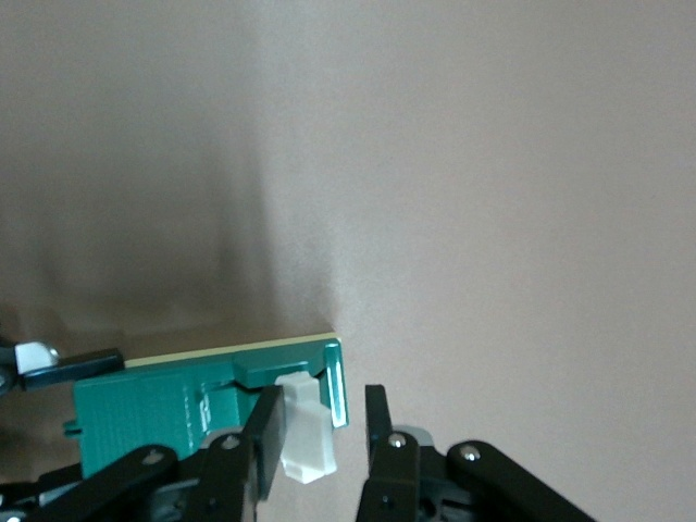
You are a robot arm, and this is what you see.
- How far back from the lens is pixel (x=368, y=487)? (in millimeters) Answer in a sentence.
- Along the camera's viewing axis, pixel (x=368, y=487) is 92 millimeters out.
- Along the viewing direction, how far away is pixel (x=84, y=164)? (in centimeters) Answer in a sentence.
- Pixel (x=84, y=164) sits 20.3 centimeters from the camera.
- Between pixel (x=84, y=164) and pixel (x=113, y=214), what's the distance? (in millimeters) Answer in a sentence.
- The real-world distance between pixel (x=84, y=164) and pixel (x=113, y=214) is approximately 27 millimeters.
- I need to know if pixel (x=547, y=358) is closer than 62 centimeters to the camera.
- yes
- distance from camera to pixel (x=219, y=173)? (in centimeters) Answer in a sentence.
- Looking through the camera, pixel (x=219, y=173) is about 21.7 centimeters away.
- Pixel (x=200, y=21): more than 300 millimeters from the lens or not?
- no
